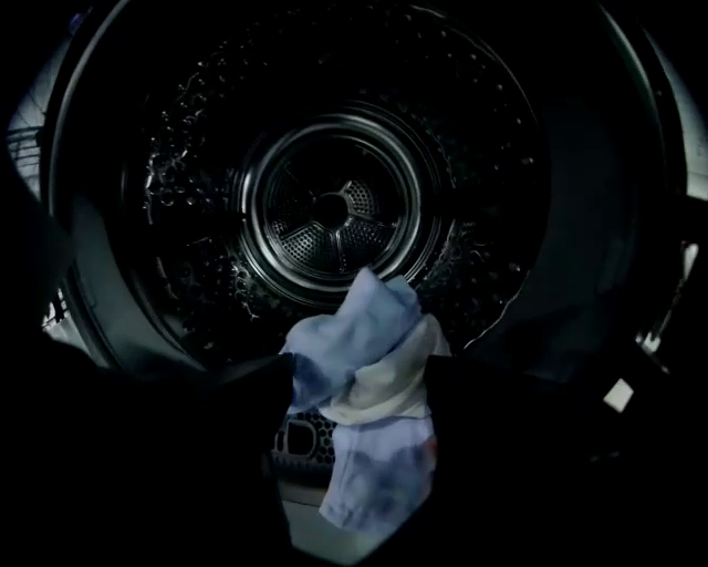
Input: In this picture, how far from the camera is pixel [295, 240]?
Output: 18.2 inches.
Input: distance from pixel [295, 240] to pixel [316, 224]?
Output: 3.1 inches.
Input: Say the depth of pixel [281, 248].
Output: 18.2 inches.
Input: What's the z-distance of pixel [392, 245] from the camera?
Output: 17.8 inches.
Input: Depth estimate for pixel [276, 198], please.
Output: 16.8 inches.
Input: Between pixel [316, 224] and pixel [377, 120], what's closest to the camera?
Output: Pixel [377, 120].
